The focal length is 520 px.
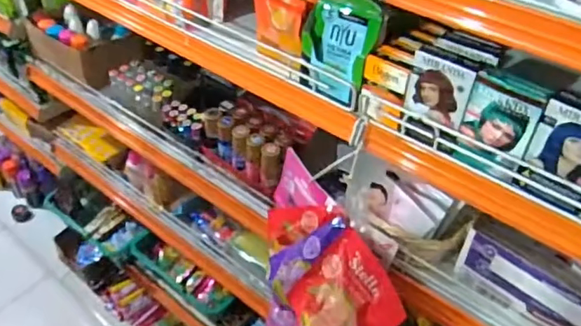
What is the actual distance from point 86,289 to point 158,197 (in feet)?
2.29

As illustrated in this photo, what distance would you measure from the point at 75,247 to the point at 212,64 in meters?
1.11

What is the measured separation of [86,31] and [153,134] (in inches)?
12.01

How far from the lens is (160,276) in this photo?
1322 mm

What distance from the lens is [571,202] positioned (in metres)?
0.52

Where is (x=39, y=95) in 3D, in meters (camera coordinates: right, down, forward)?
(-0.610, -0.165, 1.244)

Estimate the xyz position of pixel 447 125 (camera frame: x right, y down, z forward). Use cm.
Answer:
(16.6, -4.1, 55.2)

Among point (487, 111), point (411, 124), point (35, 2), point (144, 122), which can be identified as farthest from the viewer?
point (35, 2)

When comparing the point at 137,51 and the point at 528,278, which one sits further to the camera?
the point at 137,51

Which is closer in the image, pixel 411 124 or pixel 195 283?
pixel 411 124

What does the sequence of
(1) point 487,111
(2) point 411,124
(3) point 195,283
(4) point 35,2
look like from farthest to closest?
1. (3) point 195,283
2. (4) point 35,2
3. (2) point 411,124
4. (1) point 487,111

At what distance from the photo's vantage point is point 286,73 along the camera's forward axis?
66.8cm

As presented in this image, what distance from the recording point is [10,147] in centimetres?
177.3

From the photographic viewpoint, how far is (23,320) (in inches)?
72.89

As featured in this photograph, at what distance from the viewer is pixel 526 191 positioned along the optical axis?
1.772 feet

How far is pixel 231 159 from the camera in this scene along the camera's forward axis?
0.90 meters

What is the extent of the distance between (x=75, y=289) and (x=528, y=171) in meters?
1.52

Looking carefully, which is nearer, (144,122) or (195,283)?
(144,122)

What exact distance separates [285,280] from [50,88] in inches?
30.72

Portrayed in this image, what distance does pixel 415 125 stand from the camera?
0.58 m

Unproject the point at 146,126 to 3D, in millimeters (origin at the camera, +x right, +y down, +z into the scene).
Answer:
(-286, -73, 1022)

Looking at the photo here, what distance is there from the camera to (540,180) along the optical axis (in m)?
0.53

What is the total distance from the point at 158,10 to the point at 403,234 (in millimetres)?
473
